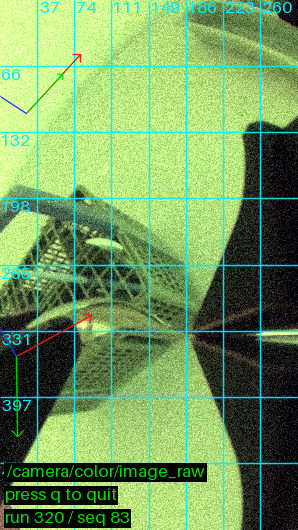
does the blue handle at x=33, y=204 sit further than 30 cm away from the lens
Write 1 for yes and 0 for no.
0
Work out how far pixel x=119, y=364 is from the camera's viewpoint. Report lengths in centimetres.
roughly 29 cm
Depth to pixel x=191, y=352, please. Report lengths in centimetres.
roughly 31 cm
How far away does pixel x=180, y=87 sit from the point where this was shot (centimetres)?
roughly 42 cm
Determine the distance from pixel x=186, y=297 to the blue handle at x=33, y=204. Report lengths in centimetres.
roughly 16 cm
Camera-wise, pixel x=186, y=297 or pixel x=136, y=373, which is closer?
pixel x=186, y=297
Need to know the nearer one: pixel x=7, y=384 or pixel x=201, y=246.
pixel x=7, y=384
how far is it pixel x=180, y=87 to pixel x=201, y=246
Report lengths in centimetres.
roughly 28 cm
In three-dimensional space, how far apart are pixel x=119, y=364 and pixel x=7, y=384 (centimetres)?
roughly 24 cm
